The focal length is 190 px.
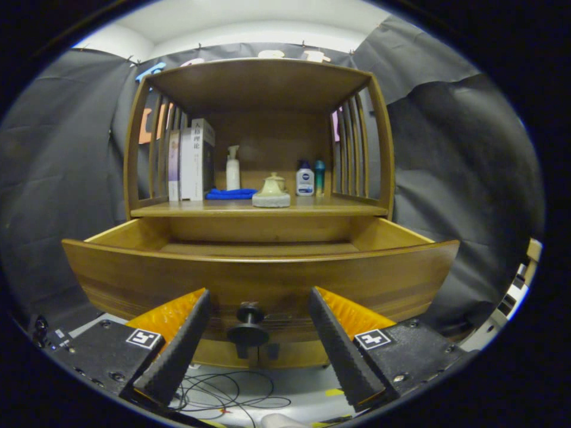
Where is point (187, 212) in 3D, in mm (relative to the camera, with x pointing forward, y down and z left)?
(310, -4, 175)

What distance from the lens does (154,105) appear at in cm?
79.4

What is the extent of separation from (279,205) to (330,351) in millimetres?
300

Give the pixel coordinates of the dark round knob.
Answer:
(247, 324)

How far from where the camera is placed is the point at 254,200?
0.361 metres

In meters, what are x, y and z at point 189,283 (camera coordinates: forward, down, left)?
(0.135, 0.067, 0.079)

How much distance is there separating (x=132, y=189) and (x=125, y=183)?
0.024 m

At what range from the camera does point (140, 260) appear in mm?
127

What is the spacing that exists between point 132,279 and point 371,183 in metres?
1.071

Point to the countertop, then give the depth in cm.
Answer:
[259, 208], 34.8 cm

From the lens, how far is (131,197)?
0.948ft

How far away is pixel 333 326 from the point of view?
0.089m

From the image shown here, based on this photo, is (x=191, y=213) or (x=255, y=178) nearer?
(x=191, y=213)

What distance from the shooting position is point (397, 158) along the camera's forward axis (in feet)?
2.938

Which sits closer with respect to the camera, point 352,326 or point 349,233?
point 352,326

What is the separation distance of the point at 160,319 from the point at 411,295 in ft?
0.801

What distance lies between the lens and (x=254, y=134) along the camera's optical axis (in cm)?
61.8

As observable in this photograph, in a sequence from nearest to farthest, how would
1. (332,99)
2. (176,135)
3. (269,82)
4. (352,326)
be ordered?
(352,326), (269,82), (176,135), (332,99)

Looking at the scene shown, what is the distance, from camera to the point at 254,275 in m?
0.139
